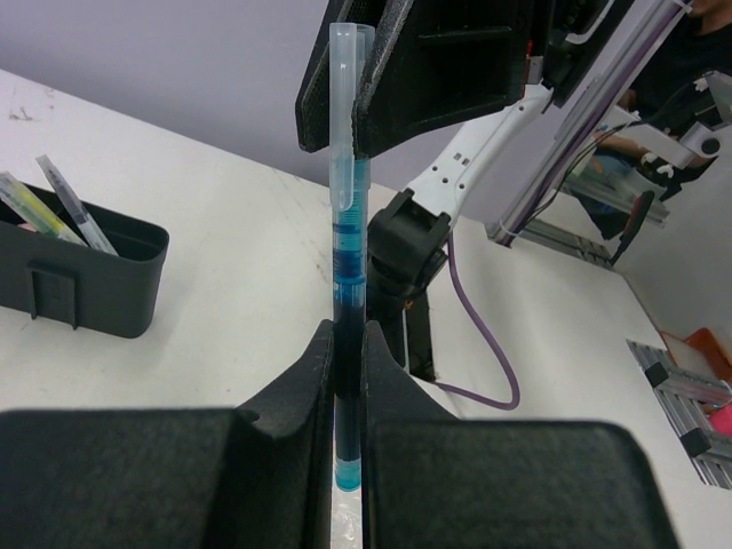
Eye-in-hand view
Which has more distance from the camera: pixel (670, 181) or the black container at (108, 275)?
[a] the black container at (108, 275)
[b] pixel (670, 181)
b

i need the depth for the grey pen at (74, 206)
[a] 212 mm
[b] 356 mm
b

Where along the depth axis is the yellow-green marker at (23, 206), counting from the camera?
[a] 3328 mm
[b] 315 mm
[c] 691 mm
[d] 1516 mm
b

